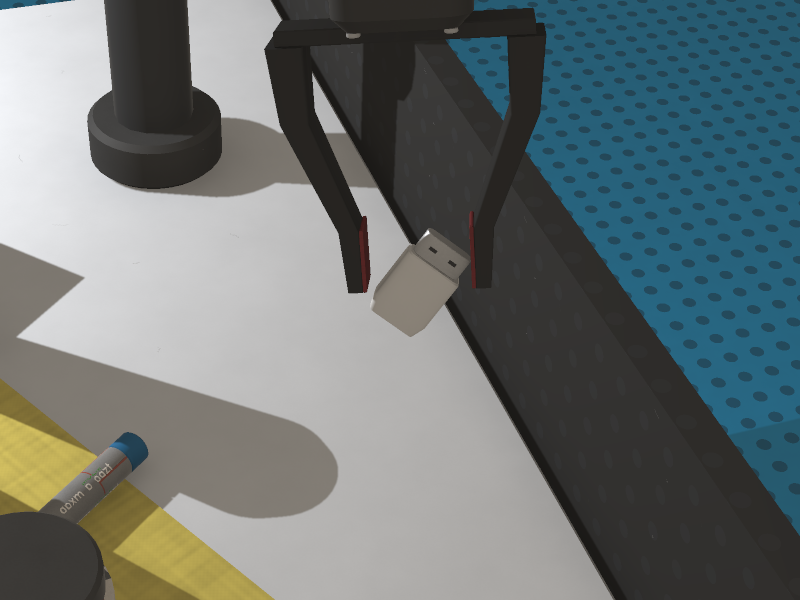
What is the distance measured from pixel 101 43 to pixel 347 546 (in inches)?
21.23

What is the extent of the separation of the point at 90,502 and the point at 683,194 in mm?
1817

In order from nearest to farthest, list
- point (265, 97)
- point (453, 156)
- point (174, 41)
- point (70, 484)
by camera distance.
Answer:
point (70, 484)
point (453, 156)
point (174, 41)
point (265, 97)

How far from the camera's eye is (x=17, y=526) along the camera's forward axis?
0.65 m

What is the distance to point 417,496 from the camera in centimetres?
84.8

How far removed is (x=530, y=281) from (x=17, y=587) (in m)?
0.34

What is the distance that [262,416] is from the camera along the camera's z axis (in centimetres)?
89.1

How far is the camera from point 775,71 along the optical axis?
110.58 inches

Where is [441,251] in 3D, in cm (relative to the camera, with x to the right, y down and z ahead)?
(1.6, -1.8, 58.9)

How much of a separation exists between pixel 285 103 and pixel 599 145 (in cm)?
208.2

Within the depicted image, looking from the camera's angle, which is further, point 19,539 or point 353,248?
point 19,539

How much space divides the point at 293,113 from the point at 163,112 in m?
0.49

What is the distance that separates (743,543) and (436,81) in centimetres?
37.9

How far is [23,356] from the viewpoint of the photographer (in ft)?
3.02

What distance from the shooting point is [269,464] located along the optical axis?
0.86m

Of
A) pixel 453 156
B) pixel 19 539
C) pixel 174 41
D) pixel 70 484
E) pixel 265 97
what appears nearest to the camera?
pixel 19 539

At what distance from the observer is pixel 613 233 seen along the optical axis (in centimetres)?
241.8

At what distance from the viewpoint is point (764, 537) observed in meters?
0.66

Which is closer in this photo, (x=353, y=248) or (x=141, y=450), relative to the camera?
(x=353, y=248)

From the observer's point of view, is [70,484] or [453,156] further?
[453,156]

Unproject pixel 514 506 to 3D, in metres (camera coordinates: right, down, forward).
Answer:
(0.062, 0.111, 0.845)

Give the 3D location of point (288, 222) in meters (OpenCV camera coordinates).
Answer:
(-0.073, -0.051, 1.033)

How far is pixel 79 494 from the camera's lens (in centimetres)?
81.4
